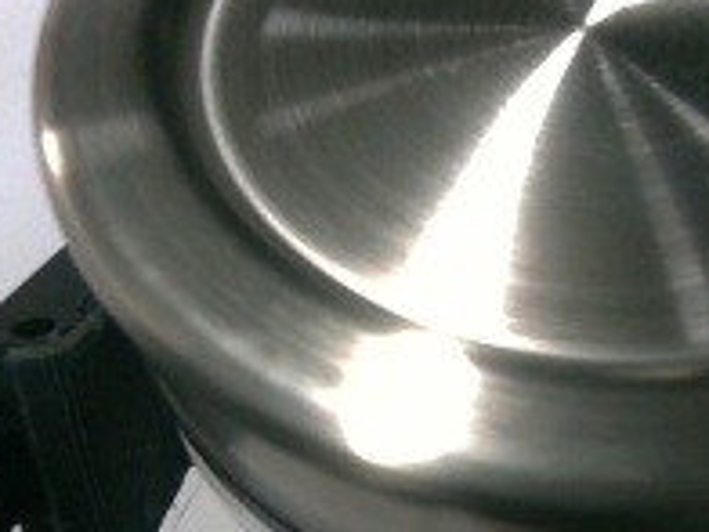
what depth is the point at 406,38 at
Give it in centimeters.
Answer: 7.7 cm.
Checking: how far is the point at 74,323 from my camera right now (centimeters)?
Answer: Maybe 8.5 cm.
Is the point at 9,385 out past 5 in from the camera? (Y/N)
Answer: N
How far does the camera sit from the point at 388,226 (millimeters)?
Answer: It's 68 mm away.
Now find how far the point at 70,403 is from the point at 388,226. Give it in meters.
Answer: Best guess: 0.038 m.
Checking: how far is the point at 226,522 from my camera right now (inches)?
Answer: 7.5 in or so.
